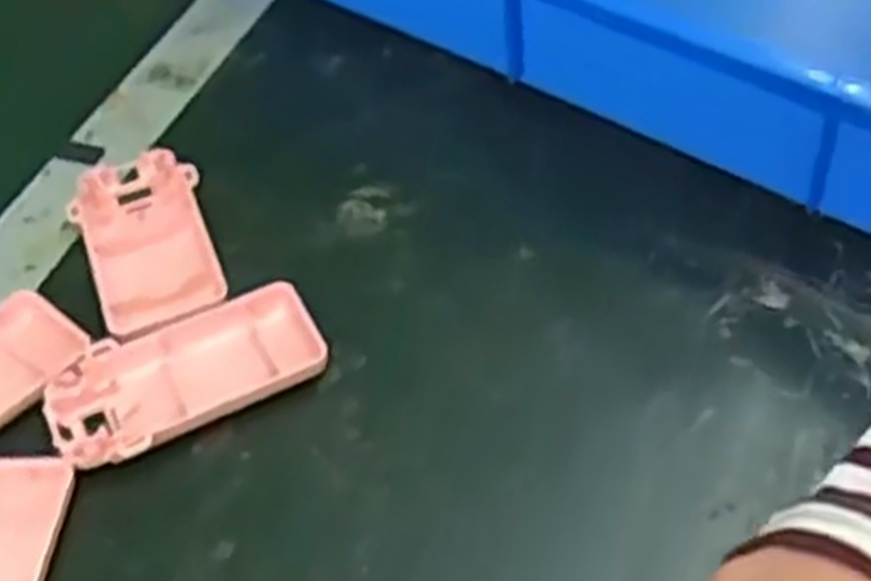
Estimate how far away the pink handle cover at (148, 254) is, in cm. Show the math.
Edge pixels: (97, 166), (151, 329)
True size ~ 7.1 cm
Apparent size = sqrt((151 - 97)**2 + (329 - 166)**2) = 172 px
Focal length ~ 1130 px
Depth = focal length * true size / apparent size = 1130 * 7.1 / 172 = 46.6 cm
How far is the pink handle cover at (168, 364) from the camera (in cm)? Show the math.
Edge pixels: (48, 431), (311, 315)
True size ~ 10.6 cm
Apparent size = sqrt((311 - 48)**2 + (431 - 315)**2) = 287 px
Depth = focal length * true size / apparent size = 1130 * 10.6 / 287 = 41.7 cm
